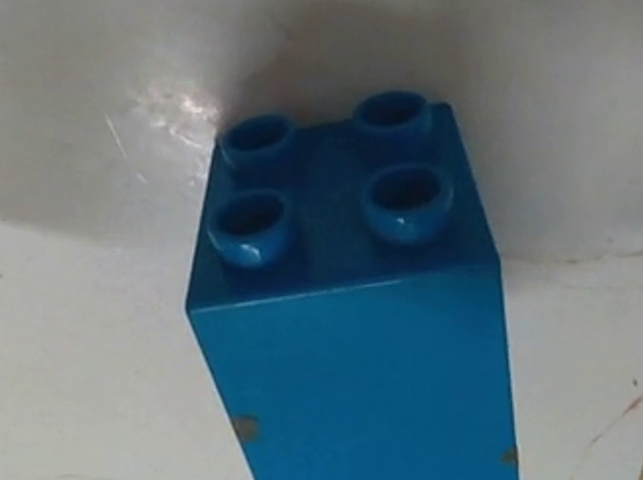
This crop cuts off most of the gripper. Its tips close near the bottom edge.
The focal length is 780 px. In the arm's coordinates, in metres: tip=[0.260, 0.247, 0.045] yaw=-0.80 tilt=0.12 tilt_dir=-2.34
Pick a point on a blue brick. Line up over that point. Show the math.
Blue brick: pixel (355, 311)
Where the gripper would land: (302, 458)
Error right in the picture ≈ 0.005 m
Error up in the picture ≈ 0.025 m
Picture right, in the arm's axes = (cos(yaw), sin(yaw)) = (cos(-0.80), sin(-0.80)) = (0.697, -0.717)
Picture up, in the arm's axes = (-sin(yaw), cos(yaw)) = (0.717, 0.697)
Move = error right × picture right + error up × picture up = 0.005 × (0.697, -0.717) + 0.025 × (0.717, 0.697) = (0.021, 0.014) m
Target = tip + move = (0.260, 0.247) + (0.021, 0.014) = (0.281, 0.261) m
Length of the move = √(0.021² + 0.014²) = 0.025 m
Lined up to begin with (within 0.02 m)? 0.025 ≥ 0.02, so no
